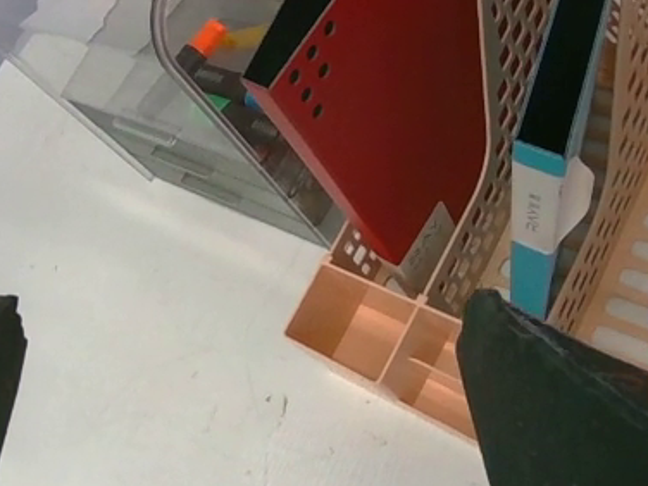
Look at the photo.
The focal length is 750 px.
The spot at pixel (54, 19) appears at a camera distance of 61 cm.
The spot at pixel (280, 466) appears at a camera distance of 60 cm.
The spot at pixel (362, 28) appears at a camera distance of 37 cm.
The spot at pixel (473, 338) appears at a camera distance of 14 cm.
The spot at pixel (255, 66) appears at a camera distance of 35 cm.
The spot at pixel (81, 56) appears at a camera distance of 63 cm.
